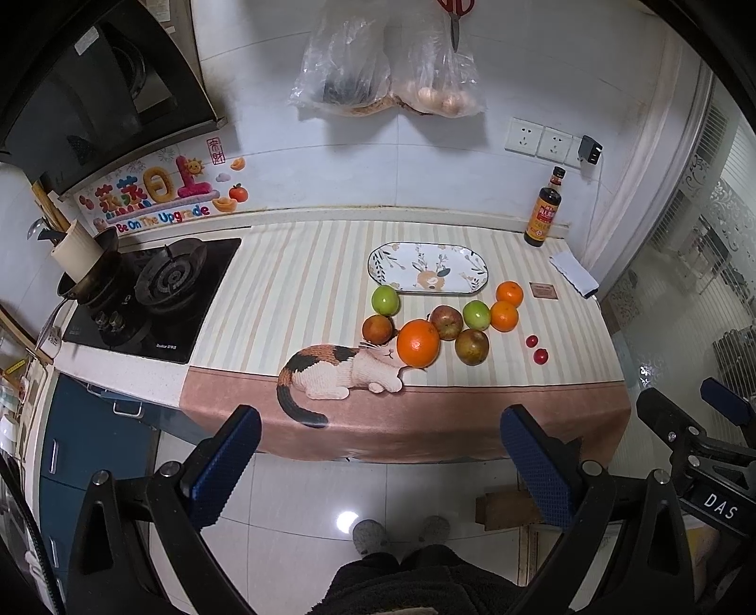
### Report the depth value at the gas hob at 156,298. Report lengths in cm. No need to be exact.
Around 60 centimetres

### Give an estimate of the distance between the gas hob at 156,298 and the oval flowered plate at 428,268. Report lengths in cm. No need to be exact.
Around 71 centimetres

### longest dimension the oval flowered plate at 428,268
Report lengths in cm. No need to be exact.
Around 29 centimetres

